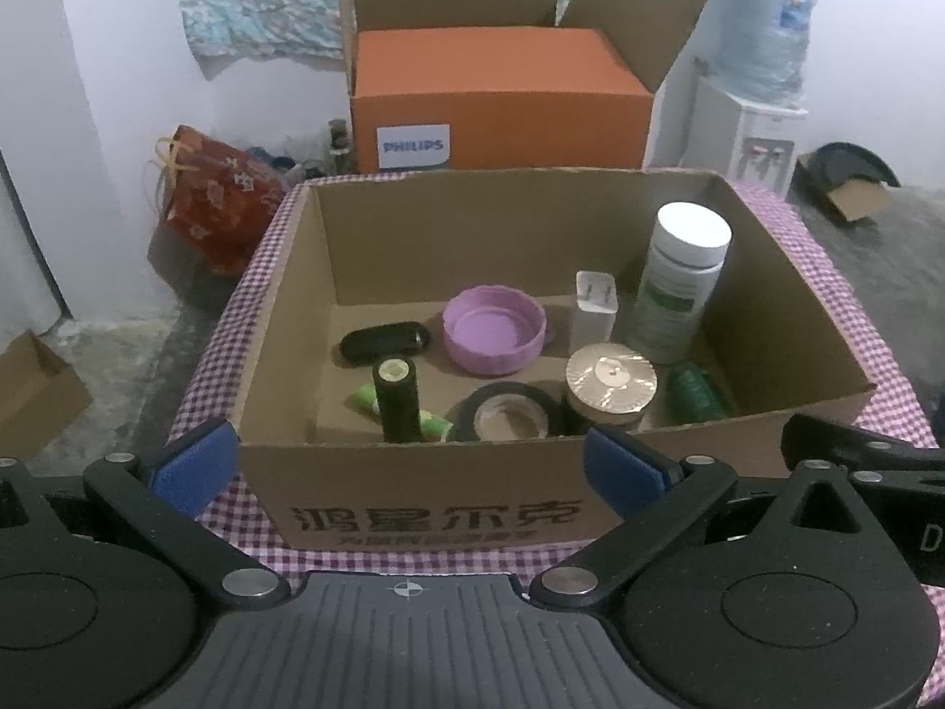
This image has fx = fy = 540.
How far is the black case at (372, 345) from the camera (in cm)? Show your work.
Real size ≈ 6.7 cm
Edge pixels: (339, 352), (431, 334)
Size in pixels = √((431 − 339)² + (352 − 334)²) = 94 px
Distance from the camera = focal length × real size / size in pixels = 540 × 6.7 / 94 = 38.5 cm
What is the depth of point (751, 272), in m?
0.320
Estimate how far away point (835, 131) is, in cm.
139.5
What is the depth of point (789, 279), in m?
0.275
